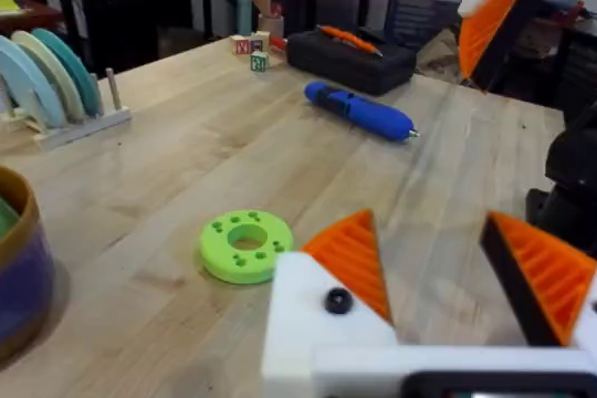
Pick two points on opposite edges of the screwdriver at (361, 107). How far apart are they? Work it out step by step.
Real size ≈ 4.7 cm
Endpoints: (355, 125), (366, 97)
Size in pixels = √((366 − 355)² + (125 − 97)²) = 30 px
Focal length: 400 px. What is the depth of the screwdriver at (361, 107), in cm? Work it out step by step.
Depth = focal length × real size ÷ size in pixels = 400 × 4.7 ÷ 30 = 62.7 cm
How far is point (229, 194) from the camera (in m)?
0.472
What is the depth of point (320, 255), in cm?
13.3
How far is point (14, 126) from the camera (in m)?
0.527
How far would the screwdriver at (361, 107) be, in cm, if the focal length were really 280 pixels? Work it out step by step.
Depth = focal length × real size ÷ size in pixels = 280 × 4.7 ÷ 30 = 43.9 cm
